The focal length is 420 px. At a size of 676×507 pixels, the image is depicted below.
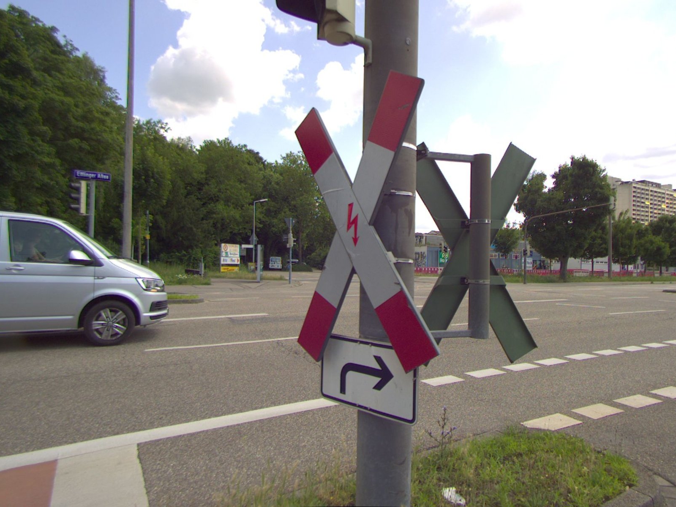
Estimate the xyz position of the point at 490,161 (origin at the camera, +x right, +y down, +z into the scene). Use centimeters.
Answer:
(82, -47, 220)

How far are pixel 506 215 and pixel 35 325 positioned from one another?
654 centimetres

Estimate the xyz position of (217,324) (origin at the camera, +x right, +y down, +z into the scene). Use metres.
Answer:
(-2.36, 1.34, 8.26)

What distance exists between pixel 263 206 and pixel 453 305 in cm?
5541

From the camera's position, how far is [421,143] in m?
2.27

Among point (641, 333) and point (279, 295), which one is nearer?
point (641, 333)

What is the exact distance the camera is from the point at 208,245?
41.6 metres

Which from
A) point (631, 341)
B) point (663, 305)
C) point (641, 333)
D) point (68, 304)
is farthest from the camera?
point (663, 305)

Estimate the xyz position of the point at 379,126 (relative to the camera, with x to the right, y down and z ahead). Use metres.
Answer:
(0.18, -0.52, 1.76)

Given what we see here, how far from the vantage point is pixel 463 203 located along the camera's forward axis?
2.29 meters

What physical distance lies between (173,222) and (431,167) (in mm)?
42888

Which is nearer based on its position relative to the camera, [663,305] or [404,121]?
[404,121]

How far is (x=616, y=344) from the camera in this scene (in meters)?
7.02

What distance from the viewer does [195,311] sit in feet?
32.6

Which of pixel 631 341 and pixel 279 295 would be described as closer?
pixel 631 341

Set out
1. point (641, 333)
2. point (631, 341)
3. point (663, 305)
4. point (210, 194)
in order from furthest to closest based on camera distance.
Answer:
point (210, 194) > point (663, 305) > point (641, 333) > point (631, 341)

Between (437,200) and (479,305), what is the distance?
2.01 feet

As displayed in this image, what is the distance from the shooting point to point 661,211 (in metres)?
68.0

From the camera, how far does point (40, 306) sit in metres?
6.12

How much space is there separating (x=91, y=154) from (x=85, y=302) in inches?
1171

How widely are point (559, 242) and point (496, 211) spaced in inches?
1665

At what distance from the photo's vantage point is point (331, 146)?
2168 millimetres

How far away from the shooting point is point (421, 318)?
9.52m
